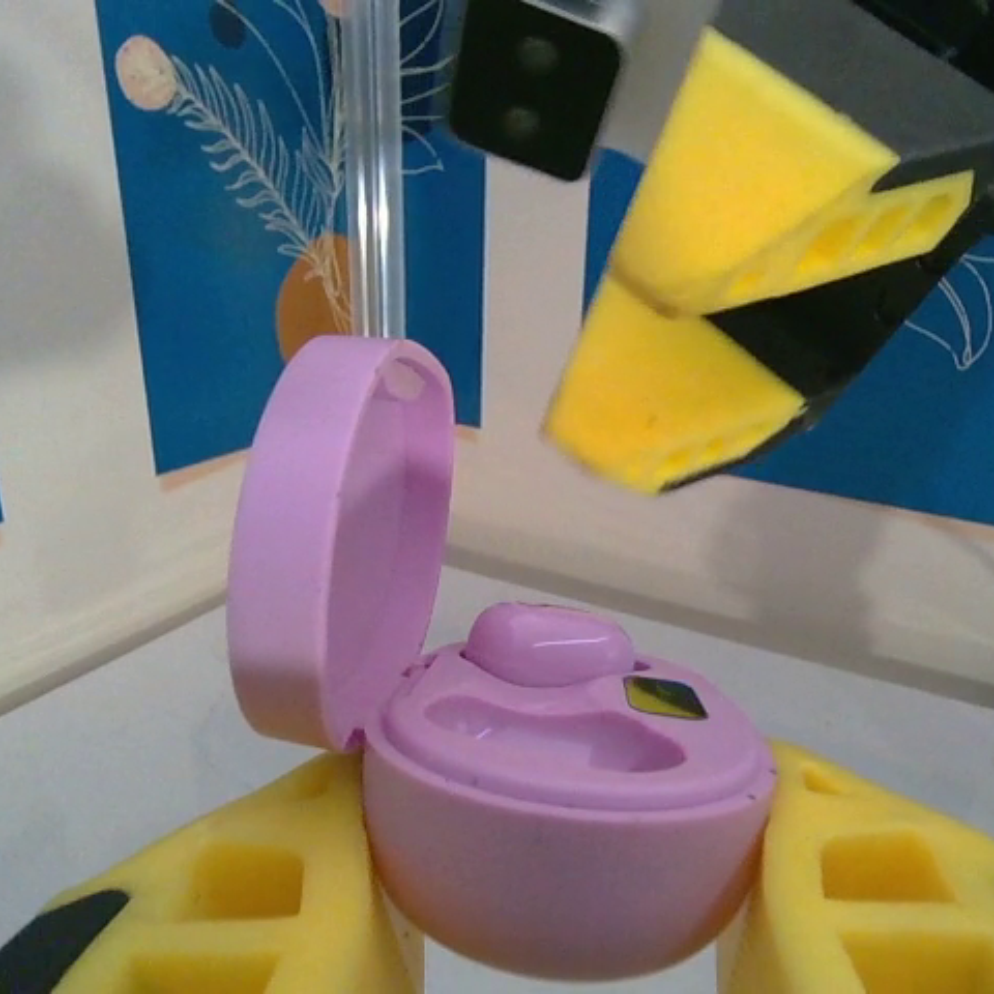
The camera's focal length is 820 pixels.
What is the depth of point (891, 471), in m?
0.684
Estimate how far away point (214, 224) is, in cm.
68.7
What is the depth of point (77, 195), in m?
0.578
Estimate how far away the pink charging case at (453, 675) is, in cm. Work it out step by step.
Physical size: about 5.5 cm
Opposite edges: (253, 446), (694, 952)
Size in the image = sqrt((694 - 253)^2 + (952 - 446)^2) = 671 px
Depth = focal length * physical size / size in the image = 820 * 5.5 / 671 = 6.7 cm
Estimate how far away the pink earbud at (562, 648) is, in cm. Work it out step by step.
Physical size: about 2.0 cm
Opposite edges: (468, 640), (635, 655)
Size in the image = sqrt((635 - 468)^2 + (655 - 640)^2) = 168 px
Depth = focal length * physical size / size in the image = 820 * 2.0 / 168 = 9.8 cm
